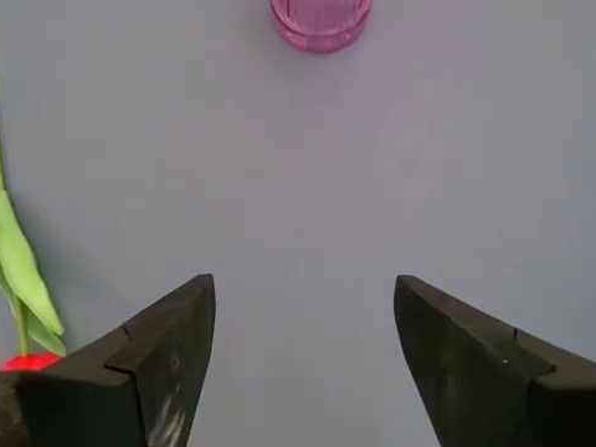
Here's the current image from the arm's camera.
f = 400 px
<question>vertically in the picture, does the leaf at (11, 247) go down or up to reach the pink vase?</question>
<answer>up</answer>
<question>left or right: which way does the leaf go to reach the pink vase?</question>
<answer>right</answer>
